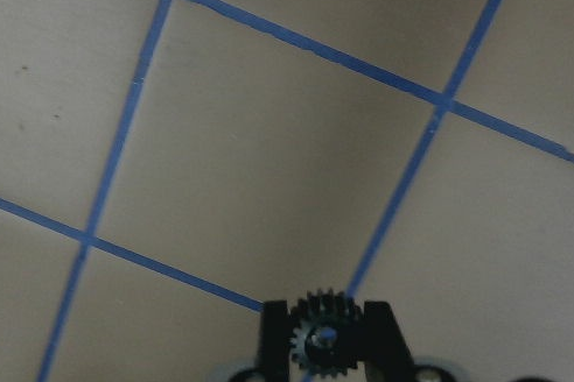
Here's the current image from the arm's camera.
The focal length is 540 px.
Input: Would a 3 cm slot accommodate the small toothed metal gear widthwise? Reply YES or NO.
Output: YES.
